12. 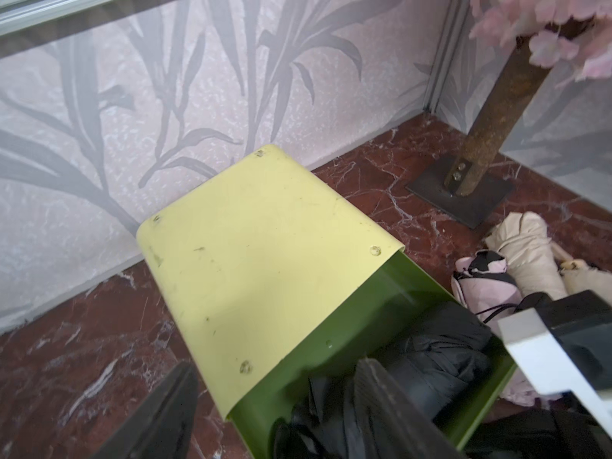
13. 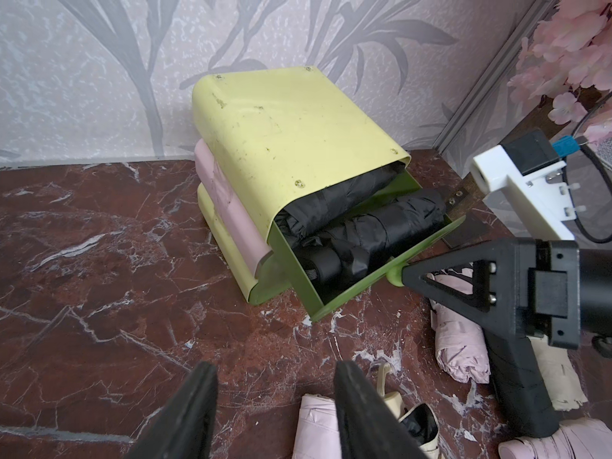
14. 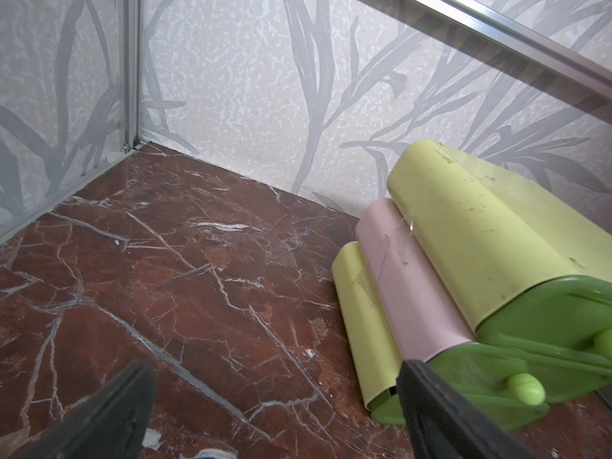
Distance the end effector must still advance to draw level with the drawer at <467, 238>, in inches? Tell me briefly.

Close to 4.5 inches.

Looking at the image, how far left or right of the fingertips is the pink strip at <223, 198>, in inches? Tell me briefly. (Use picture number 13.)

Best guess: 2.6 inches to the left.

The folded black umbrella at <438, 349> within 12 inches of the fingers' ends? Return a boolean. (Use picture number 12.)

True

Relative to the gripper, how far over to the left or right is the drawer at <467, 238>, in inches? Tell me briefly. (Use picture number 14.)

Something like 5.9 inches to the right.

